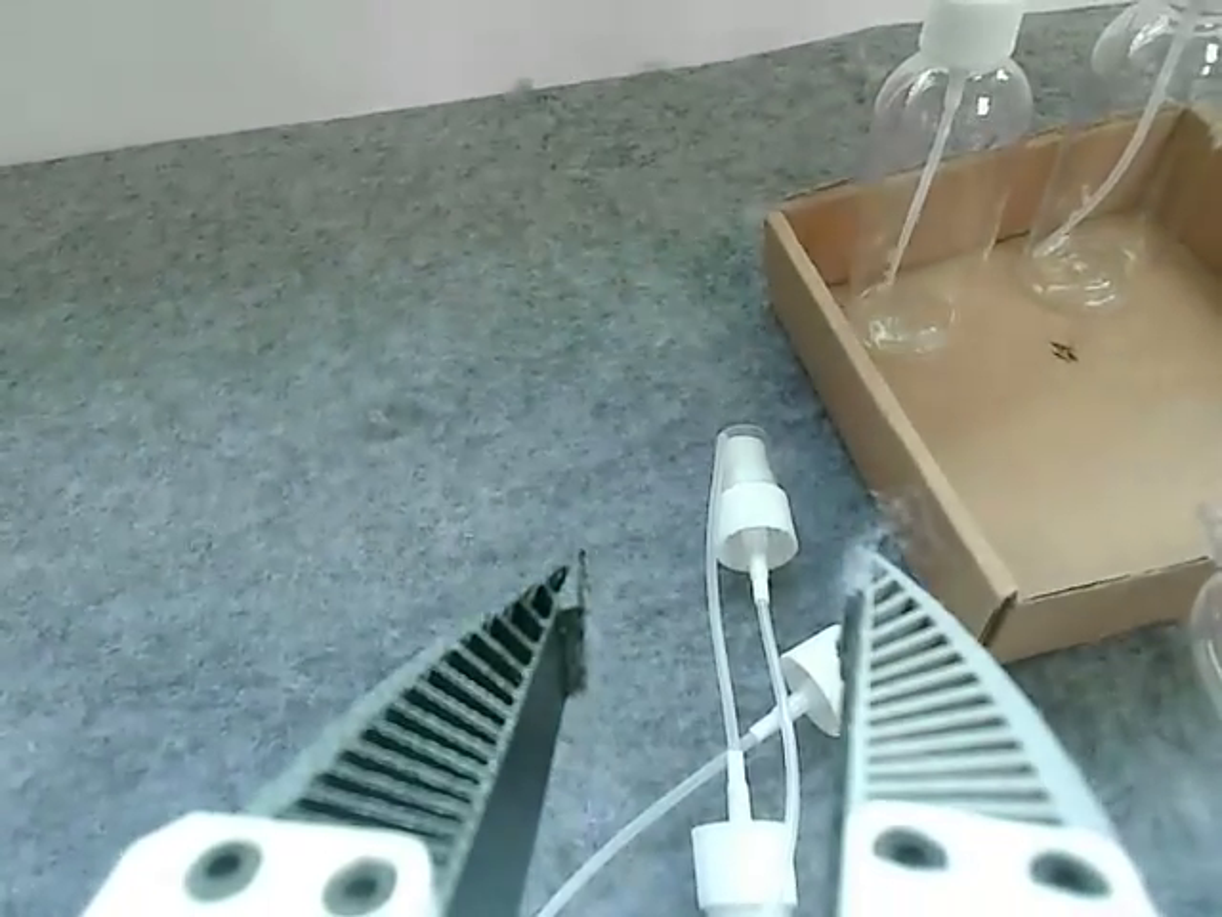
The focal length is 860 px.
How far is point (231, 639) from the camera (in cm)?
26.0
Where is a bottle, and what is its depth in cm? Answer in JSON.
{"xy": [957, 100], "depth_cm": 22.2}
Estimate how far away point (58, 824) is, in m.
0.23
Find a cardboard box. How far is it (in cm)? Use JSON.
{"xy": [1041, 457], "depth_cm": 26.2}
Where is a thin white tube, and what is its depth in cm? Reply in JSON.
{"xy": [1180, 37], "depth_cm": 22.4}
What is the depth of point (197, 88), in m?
0.41
